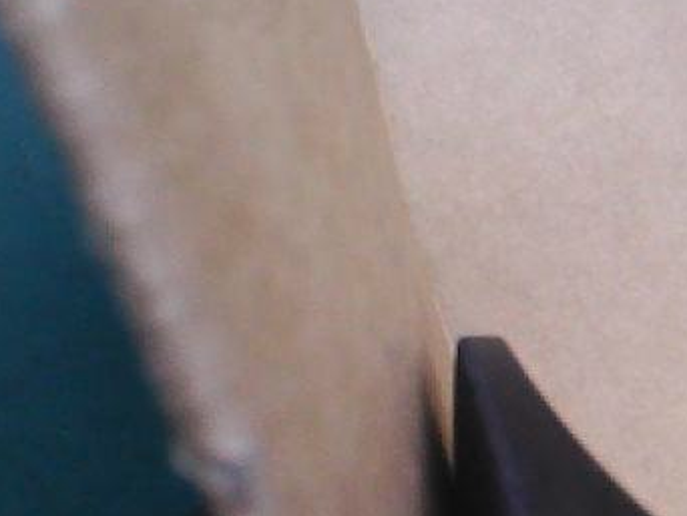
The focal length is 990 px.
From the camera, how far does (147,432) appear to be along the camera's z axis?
170 millimetres

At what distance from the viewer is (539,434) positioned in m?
0.093

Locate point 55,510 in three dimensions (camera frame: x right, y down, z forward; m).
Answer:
(-0.047, 0.041, 0.172)

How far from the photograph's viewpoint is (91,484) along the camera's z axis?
171 mm

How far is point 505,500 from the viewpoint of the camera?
8.4cm

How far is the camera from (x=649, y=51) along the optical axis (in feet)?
0.573

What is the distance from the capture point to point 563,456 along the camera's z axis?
0.293ft

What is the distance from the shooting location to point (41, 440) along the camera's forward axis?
0.553 ft

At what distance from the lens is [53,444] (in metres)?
0.169

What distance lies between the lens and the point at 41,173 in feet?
0.513

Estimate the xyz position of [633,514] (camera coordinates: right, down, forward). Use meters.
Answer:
(0.023, 0.020, 0.081)

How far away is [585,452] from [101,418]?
9.9 centimetres

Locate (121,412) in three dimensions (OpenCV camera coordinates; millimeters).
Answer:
(-36, 25, 169)
